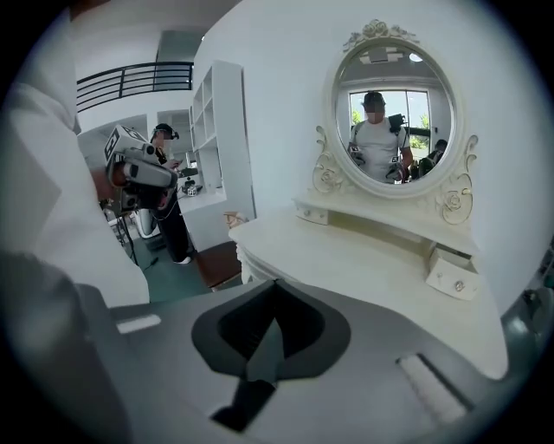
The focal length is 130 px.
(1) Range to pixel (379, 259) in mm? Answer in JSON.
Solution: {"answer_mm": 329}
(2) Tell me the distance between pixel (341, 171) and pixel (328, 179). (in mm) Answer in JSON.
Solution: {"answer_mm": 69}
(3) What is the Euclidean distance between pixel (200, 133) and pixel (339, 282) in mm? Answer in JSON.
Solution: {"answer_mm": 1803}
(4) How far is pixel (379, 259) away from pixel (319, 227) in mm? Answer in JSON.
Solution: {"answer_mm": 257}
(5) Range to pixel (200, 133) in mm? Answer in JSON.
Solution: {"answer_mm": 1217}
